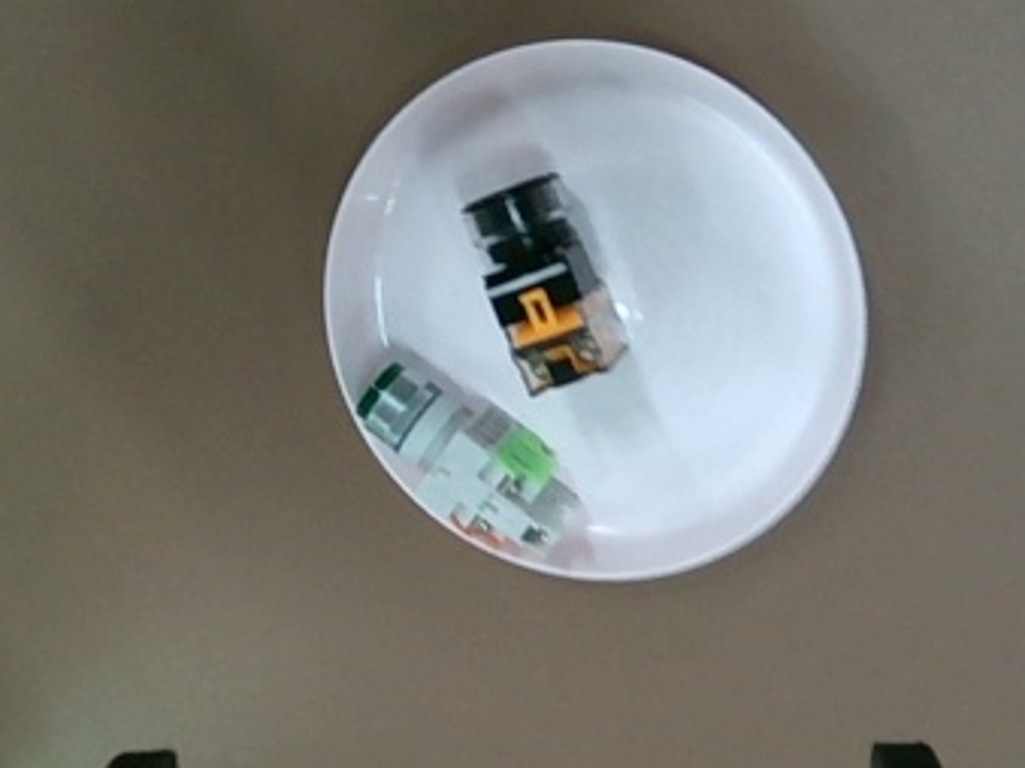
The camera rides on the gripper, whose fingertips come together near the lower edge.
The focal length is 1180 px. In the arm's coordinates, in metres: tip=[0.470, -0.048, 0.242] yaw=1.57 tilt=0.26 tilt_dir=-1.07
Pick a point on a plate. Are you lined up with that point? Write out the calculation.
Plate: at (712, 228)
Going straight down, the gripper lands at: (728, 347)
Gap right in the image ≈ -0.006 m
Gap up in the image ≈ 0.041 m
Image right, in the arm's axes = (cos(yaw), sin(yaw)) = (cos(1.57), sin(1.57)) = (0.001, 1.000)
Image up, in the arm's axes = (-sin(yaw), cos(yaw)) = (-1.000, 0.001)
Move = gap right × image right + gap up × image up = -0.006 × (0.001, 1.000) + 0.041 × (-1.000, 0.001) = (-0.041, -0.006) m
Target = tip + move = (0.470, -0.048) + (-0.041, -0.006) = (0.429, -0.054) m
Length of the move = √((-0.041)² + (-0.006)²) = 0.041 m
Lined up (within 0.02 m)? 0.041 ≥ 0.02, so no
